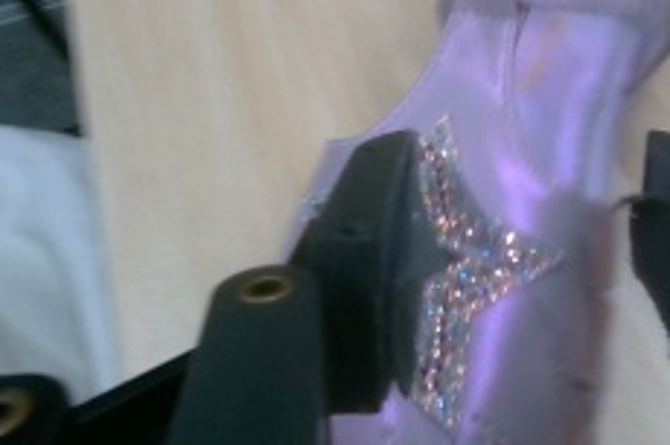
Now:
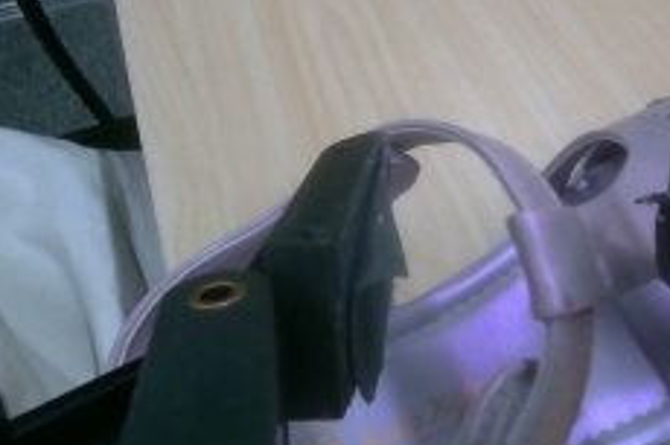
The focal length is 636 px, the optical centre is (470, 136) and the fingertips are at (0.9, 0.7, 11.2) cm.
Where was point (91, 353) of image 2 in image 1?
[77, 339]
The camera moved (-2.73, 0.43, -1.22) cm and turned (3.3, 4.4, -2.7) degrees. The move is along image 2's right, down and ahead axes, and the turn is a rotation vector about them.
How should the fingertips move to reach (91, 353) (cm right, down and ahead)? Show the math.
Match in image 1: (77, 339)
Lens distortion: small
Without the rotation = (77, 339) rotated by (-3.3, -4.4, 2.7) degrees = (-14, 371)
Shift in x = -14 - 91 = -105 px
Pixels from centre = -14 - 470 = -484 px
Depth = (focal length × move right - pixels from centre × move ahead) / shift = (636 × (-2.73) - (-484) × (-1.22)) / (-105) = (-1736.28 - 590.48) / (-105) = -2326.76 / (-105) = 22.2 cm
Right of the camera ≈ -13.4 cm
Down from the camera ≈ 7.7 cm
Offset = (right, down, depth) - fingertips = (-13.4, 7.7, 22.2) - (0.9, 0.7, 11.2) = (-14.3, 7.0, 11.0) cm
Between the fingers? no
